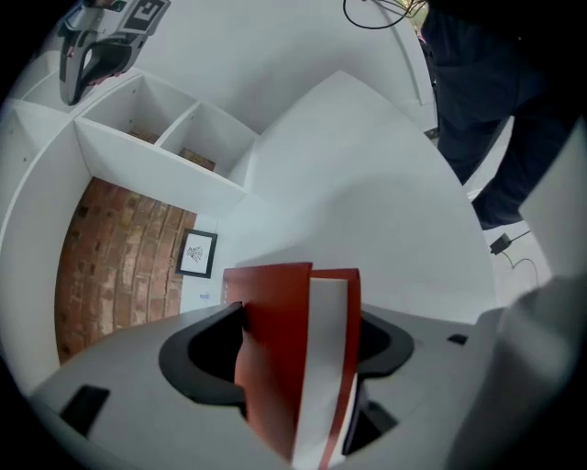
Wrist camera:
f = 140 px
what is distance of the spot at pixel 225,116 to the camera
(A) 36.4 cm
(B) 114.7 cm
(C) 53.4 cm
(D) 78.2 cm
(A) 36.4 cm
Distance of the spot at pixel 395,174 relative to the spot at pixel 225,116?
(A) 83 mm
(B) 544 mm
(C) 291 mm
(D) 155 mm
(B) 544 mm
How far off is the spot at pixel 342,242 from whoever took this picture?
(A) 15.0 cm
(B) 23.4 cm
(A) 15.0 cm
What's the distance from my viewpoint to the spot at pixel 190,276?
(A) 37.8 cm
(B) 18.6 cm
(A) 37.8 cm
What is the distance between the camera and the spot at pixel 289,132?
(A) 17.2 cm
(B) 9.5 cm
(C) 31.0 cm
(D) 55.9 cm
(C) 31.0 cm
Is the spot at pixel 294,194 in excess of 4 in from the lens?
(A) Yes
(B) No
(A) Yes
